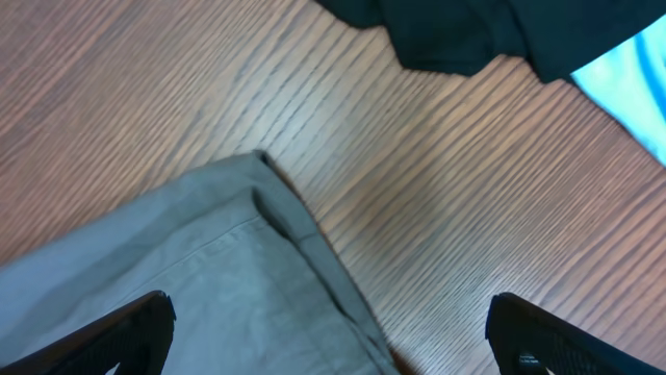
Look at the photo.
What's the camera's distance to point (124, 114), in cm? Tell me briefly. -> Looks like 25.3 centimetres.
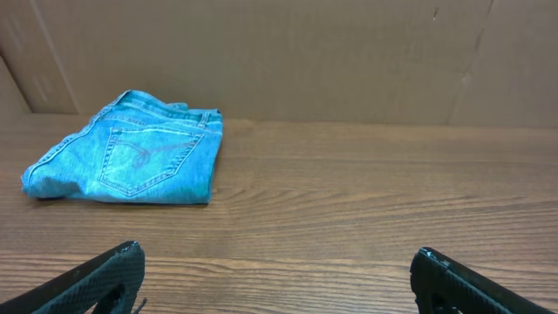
What's the camera's distance to point (452, 185), in cm? Tell me briefly. -> Looks like 42.6 centimetres.
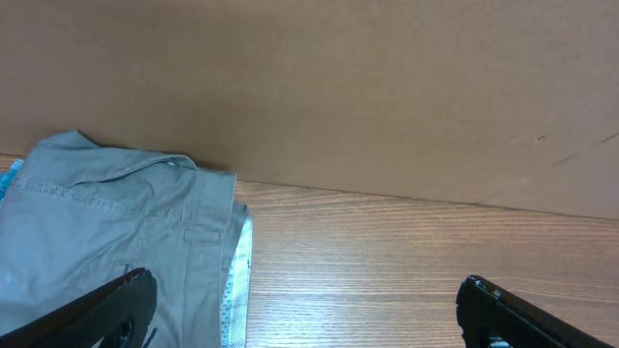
What's the camera's distance to point (58, 218), in cm? Tell me briefly. -> Looks like 33.7 centimetres.
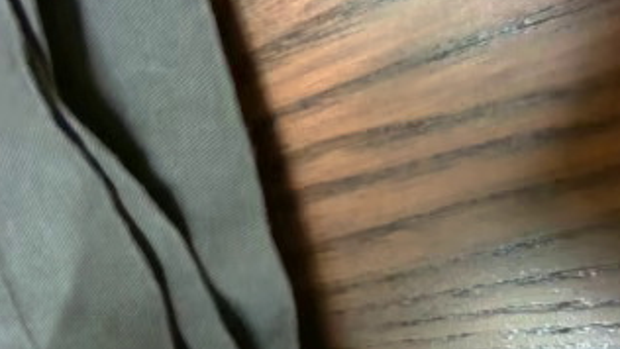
What's the camera's distance to point (375, 328), in cm? Tell me briefly. -> Looks like 10.2 centimetres.
